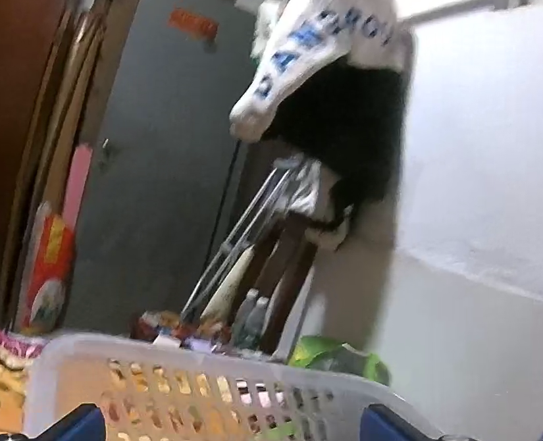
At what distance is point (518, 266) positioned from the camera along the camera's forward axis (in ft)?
2.964

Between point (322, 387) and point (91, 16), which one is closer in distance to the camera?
point (322, 387)

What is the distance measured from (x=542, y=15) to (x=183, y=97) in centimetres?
196.9

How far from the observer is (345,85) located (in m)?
1.311

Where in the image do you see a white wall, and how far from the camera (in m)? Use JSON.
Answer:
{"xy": [527, 228], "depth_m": 0.906}

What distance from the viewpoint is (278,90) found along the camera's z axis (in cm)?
114.5

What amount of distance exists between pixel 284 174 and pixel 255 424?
1.573m

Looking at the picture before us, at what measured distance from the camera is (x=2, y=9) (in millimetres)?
1878

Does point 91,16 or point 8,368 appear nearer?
point 8,368

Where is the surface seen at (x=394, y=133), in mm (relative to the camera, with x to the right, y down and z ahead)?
(351, -256, 1366)

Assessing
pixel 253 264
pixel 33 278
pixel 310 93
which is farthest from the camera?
pixel 33 278

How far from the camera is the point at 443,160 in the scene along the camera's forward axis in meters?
1.198

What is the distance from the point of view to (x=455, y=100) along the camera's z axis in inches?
47.23

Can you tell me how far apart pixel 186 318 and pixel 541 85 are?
1.481 m

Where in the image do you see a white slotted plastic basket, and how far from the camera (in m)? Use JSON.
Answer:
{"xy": [205, 360], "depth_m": 0.343}

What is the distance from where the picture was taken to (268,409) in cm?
35.6

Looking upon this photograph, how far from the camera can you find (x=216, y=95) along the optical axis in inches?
104.49

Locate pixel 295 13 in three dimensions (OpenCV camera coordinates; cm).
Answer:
(7.0, -53.8, 119.2)

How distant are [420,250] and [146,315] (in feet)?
3.202
